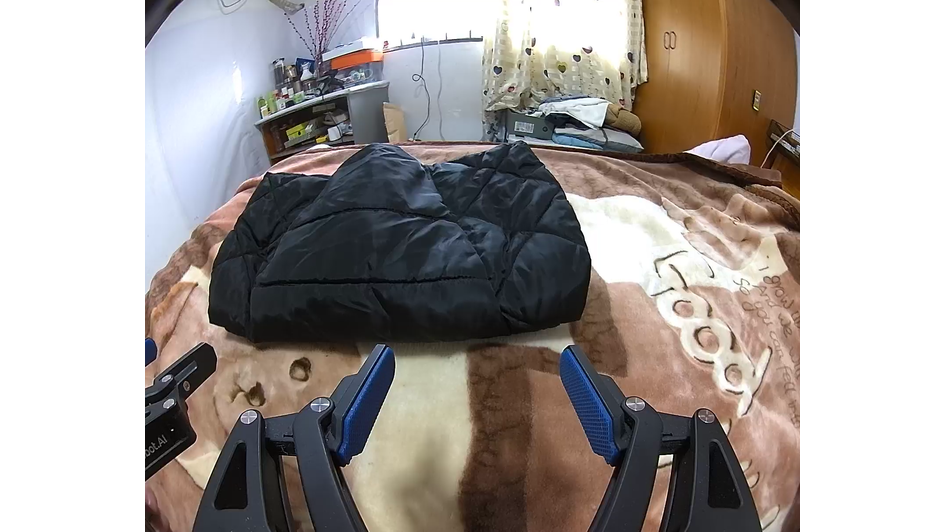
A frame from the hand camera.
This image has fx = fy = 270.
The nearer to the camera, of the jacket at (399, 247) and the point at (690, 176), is the jacket at (399, 247).
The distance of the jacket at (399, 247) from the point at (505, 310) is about 12.1 cm.
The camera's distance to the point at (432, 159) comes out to 70.3 cm.
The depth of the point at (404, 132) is 146.4 cm.
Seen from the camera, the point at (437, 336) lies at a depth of 26.5 cm.
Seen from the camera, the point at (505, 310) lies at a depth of 26.3 cm.
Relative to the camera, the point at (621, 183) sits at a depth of 58.7 cm.
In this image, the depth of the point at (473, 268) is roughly 26.4 cm.
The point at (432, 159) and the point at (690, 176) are 80.3 cm apart.
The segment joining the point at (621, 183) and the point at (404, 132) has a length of 131.6 cm.
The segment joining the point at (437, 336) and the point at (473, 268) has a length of 7.7 cm.
